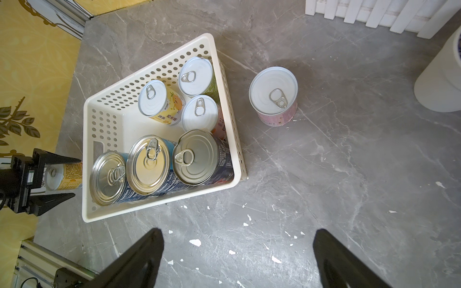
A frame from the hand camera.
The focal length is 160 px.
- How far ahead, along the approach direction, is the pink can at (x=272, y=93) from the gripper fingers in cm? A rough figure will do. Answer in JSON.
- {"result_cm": 20}
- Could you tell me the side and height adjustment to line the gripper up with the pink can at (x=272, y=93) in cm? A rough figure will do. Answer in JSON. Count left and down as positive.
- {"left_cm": -6, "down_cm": -4}
